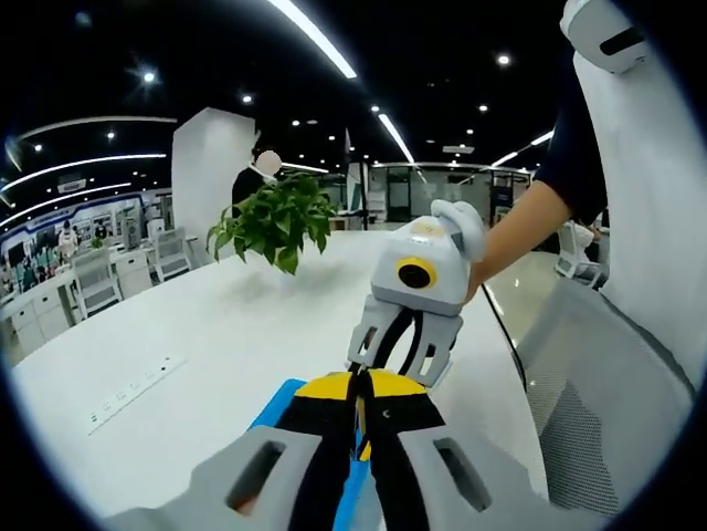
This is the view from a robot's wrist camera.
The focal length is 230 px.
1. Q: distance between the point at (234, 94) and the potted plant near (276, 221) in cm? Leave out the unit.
343.2
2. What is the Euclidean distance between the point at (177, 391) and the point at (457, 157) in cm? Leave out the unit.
638.3
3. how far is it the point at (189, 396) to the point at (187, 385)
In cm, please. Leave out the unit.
3.0
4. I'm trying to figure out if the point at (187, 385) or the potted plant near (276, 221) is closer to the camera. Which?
point at (187, 385)
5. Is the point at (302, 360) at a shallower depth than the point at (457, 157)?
yes
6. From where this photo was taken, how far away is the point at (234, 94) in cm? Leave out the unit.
237.7
